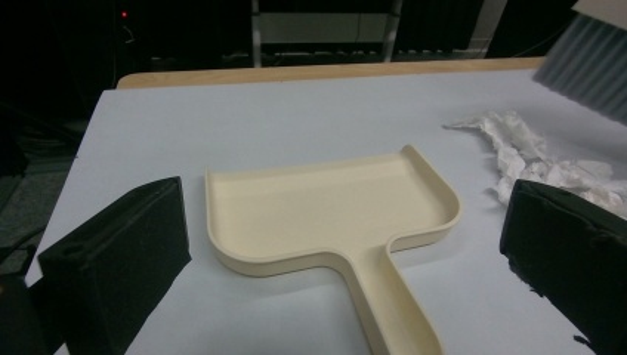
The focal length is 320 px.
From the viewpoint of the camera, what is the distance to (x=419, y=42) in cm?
231.1

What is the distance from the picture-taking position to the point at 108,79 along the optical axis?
1.213m

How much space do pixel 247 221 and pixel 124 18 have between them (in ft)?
5.883

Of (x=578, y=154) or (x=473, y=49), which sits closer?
(x=578, y=154)

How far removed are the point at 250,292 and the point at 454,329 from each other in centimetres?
11.4

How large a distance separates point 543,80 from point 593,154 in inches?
3.63

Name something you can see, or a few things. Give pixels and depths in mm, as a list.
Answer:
- dustpan [333, 215]: 231 mm
- scraps [540, 159]: 290 mm
- grey bristles [587, 62]: 283 mm

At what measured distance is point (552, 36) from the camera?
1.175 meters

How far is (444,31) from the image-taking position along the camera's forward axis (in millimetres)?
2297

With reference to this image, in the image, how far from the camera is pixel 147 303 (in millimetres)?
71

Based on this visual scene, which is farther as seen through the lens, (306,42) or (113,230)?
(306,42)

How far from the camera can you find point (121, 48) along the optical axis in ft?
4.146

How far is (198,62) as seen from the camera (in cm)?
172.0

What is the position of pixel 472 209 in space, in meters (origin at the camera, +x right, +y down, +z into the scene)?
(0.123, 0.024, 0.249)

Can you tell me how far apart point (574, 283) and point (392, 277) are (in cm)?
12.2

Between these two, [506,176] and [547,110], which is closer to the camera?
[506,176]

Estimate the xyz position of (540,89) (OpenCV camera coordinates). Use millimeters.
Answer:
(321, -125, 451)

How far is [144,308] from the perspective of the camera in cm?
7.0
